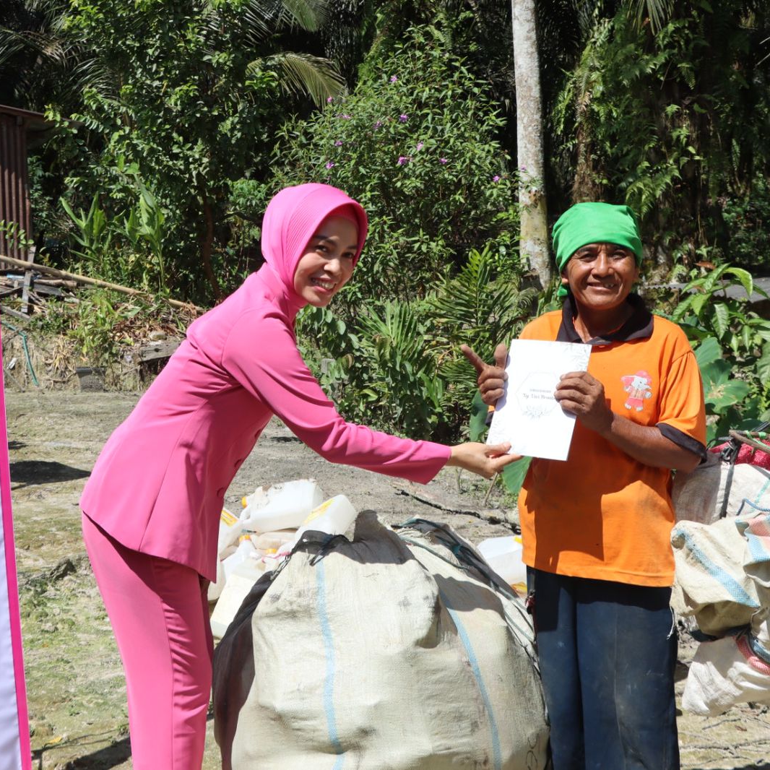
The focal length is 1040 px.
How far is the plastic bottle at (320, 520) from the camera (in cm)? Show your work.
Edge pixels: (278, 554), (349, 499)
Real span ≈ 28.5 cm
Span in pixels = √((349 − 278)² + (554 − 499)²) = 90 px
Depth = focal length × real span ÷ span in pixels = 1040 × 28.5 ÷ 90 = 329.3 cm
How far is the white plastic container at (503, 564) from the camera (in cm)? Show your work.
Edge pixels: (520, 535), (520, 594)
Real span ≈ 20.8 cm
Span in pixels = 594 − 535 = 59 px
Depth = focal length × real span ÷ span in pixels = 1040 × 20.8 ÷ 59 = 366.6 cm
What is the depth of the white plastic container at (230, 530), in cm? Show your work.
Edge pixels: (227, 508), (222, 559)
Real span ≈ 19.1 cm
Span in pixels = √((227 − 222)² + (559 − 508)²) = 51 px
Depth = focal length × real span ÷ span in pixels = 1040 × 19.1 ÷ 51 = 389.5 cm
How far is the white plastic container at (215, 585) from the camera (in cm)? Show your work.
Edge pixels: (223, 562), (208, 602)
Real span ≈ 14.4 cm
Span in pixels = √((223 − 208)² + (602 − 562)²) = 43 px
Depth = focal length × real span ÷ span in pixels = 1040 × 14.4 ÷ 43 = 348.3 cm
